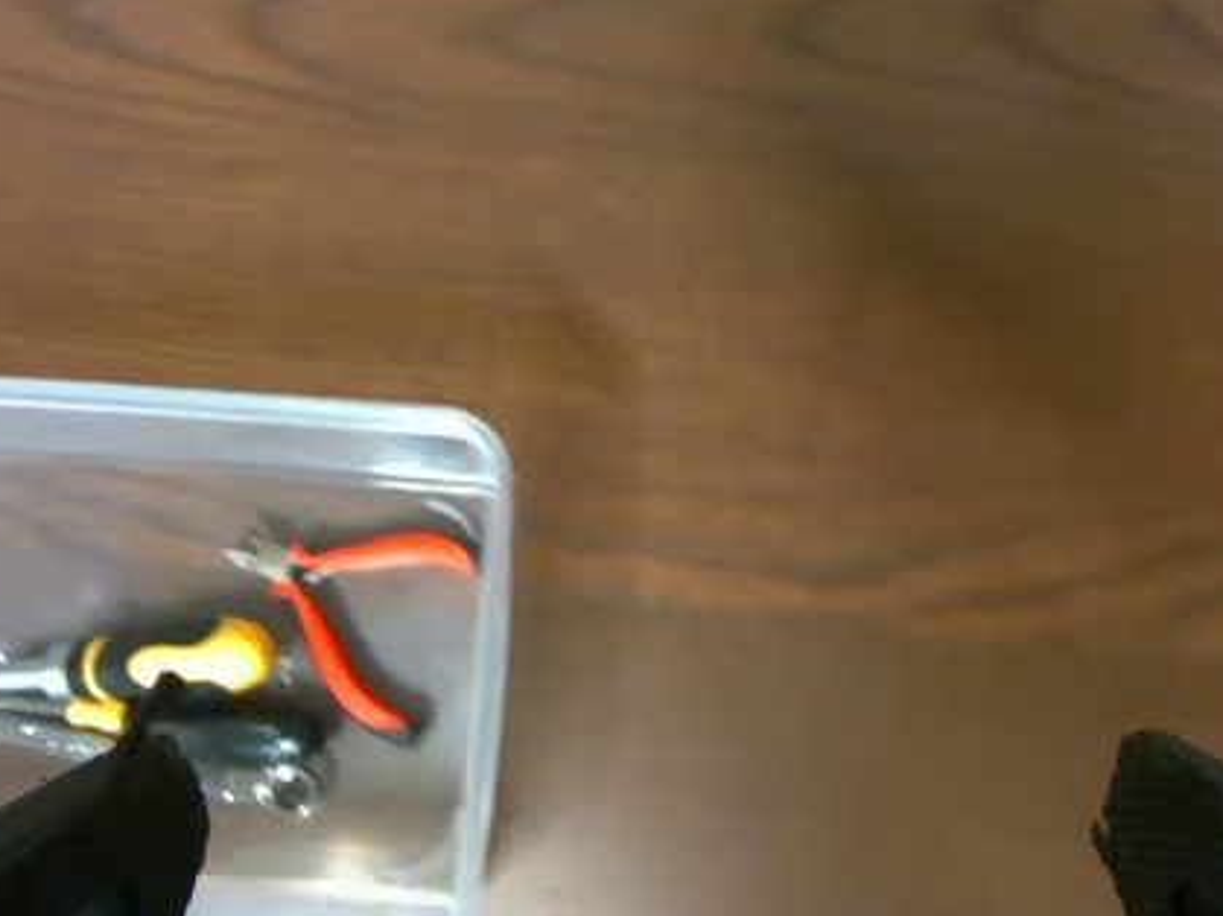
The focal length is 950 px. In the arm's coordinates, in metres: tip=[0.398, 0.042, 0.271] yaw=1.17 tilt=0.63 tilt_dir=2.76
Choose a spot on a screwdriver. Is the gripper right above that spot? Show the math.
Screwdriver: pixel (159, 660)
Going straight down, the gripper lands at: (660, 696)
Offset right in the picture ≈ -0.188 m
Offset up in the picture ≈ 0.013 m
Picture right, in the arm's axes = (cos(yaw), sin(yaw)) = (cos(1.17), sin(1.17)) = (0.390, 0.921)
Picture up, in the arm's axes = (-sin(yaw), cos(yaw)) = (-0.921, 0.390)
Move = offset right · picture right + offset up · picture up = -0.188 · (0.390, 0.921) + 0.013 · (-0.921, 0.390) = (-0.085, -0.168) m
Goal = tip + move = (0.398, 0.042) + (-0.085, -0.168) = (0.313, -0.126) m
Distance to move = √((-0.085)² + (-0.168)²) = 0.188 m
Lined up (within 0.02 m)? 0.188 ≥ 0.02, so no
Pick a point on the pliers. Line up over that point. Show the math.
Pliers: pixel (398, 552)
Going straight down, the gripper lands at: (660, 696)
Offset right in the picture ≈ -0.104 m
Offset up in the picture ≈ 0.055 m
Picture right, in the arm's axes = (cos(yaw), sin(yaw)) = (cos(1.17), sin(1.17)) = (0.390, 0.921)
Picture up, in the arm's axes = (-sin(yaw), cos(yaw)) = (-0.921, 0.390)
Move = offset right · picture right + offset up · picture up = -0.104 · (0.390, 0.921) + 0.055 · (-0.921, 0.390) = (-0.091, -0.074) m
Goal = tip + move = (0.398, 0.042) + (-0.091, -0.074) = (0.307, -0.032) m
Distance to move = √((-0.091)² + (-0.074)²) = 0.117 m
Already lined up (within 0.02 m)? 0.117 ≥ 0.02, so no
